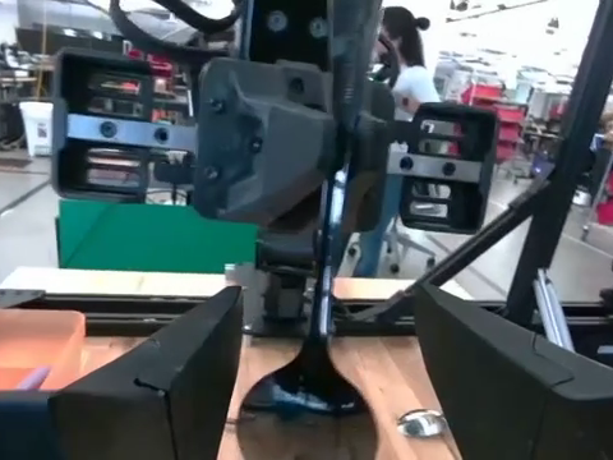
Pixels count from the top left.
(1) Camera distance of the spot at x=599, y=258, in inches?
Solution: roughly 142.9 inches
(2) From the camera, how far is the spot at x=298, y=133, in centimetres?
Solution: roughly 11.7 centimetres
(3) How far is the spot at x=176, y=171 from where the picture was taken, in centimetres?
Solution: roughly 16.8 centimetres
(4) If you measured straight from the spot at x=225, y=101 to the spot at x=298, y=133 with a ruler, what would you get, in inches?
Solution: roughly 1.8 inches
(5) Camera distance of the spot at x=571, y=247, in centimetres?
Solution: roughly 384.4 centimetres
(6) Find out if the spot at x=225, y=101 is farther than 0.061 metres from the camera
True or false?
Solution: true
